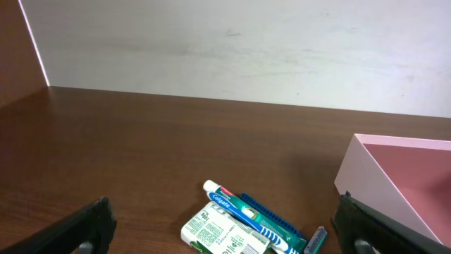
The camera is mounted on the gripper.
When pixel columns are numbered from the left, which object has the smaller column index, the blue razor near x=316, y=240 or the toothpaste tube near x=243, y=209?
A) the blue razor
B) the toothpaste tube
B
Of the blue razor near x=316, y=240 or the toothpaste tube near x=243, y=209, which one would someone be wrong to call the one on the left in this photo?
A) the toothpaste tube
B) the blue razor
B
